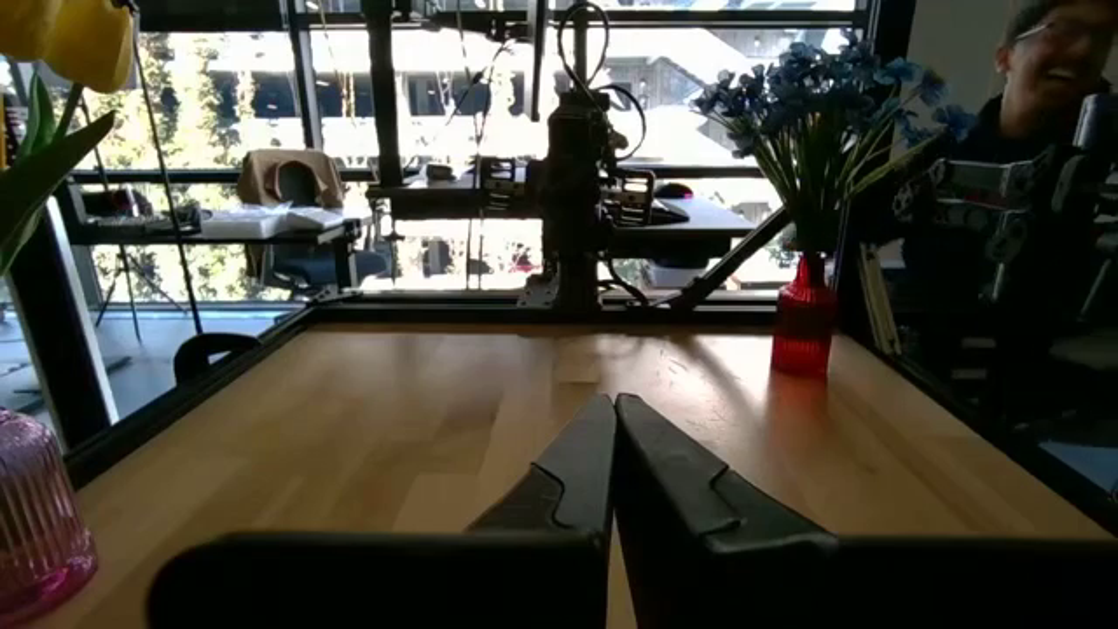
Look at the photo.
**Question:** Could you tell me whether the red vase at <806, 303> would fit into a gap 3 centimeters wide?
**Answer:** No

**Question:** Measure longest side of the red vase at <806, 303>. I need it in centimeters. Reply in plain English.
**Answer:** The real-world length of the red vase at <806, 303> comes to approximately 13.1 centimeters.

